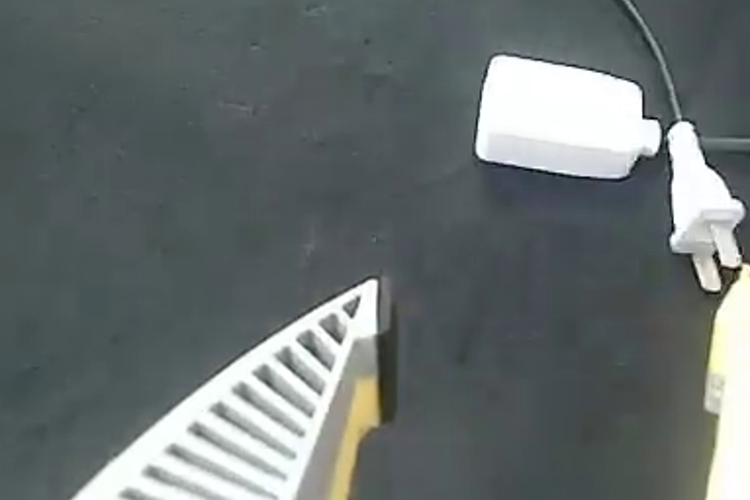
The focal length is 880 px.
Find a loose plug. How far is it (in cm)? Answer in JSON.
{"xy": [703, 226], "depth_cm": 25.5}
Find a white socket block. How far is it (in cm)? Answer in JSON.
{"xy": [562, 120], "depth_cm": 26.7}
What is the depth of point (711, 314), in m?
0.26
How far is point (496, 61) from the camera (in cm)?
27.3
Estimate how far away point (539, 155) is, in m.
0.27
